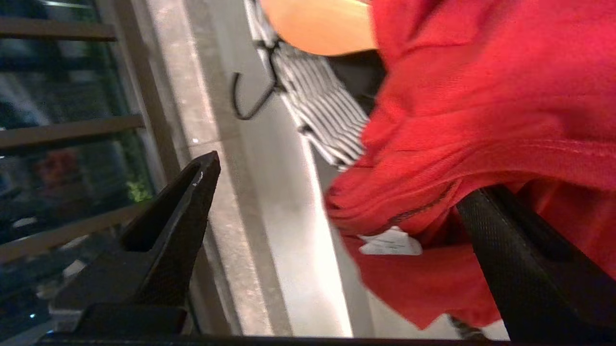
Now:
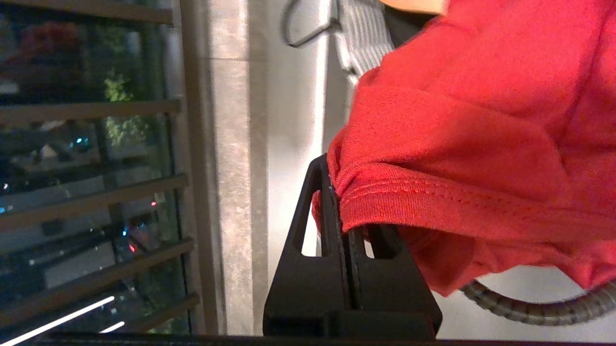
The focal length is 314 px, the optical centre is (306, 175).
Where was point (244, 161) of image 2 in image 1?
[242, 240]
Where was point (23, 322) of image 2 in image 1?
out of view
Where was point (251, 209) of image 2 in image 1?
[262, 289]
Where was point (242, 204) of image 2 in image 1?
[252, 286]
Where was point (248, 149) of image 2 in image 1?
[243, 227]
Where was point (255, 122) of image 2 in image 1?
[244, 197]
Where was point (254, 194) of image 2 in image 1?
[262, 272]
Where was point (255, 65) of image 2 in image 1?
[230, 142]
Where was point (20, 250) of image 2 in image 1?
out of view
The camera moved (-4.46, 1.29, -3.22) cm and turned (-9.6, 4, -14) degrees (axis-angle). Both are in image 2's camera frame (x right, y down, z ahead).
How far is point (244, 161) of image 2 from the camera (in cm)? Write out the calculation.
Same point in image 1: (242, 240)
Lens distortion: small
With the camera's turn undone = (242, 240) rotated by (9.6, -4, 14) degrees = (213, 168)
Parallax in x = 213 − 244 = -31 px
Pixels from centre = 213 − 306 = -93 px
Depth = (focal length × move right − pixels from centre × move ahead) / parallax = (314 × (-4.46) − (-93) × (-3.22)) / (-31) = (-1400.44 − 299.46) / (-31) = -1699.9 / (-31) = 54.8 cm
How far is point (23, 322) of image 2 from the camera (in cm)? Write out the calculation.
Same point in image 1: out of view, so can't triangulate
Estimated depth ≈ 42.7 cm
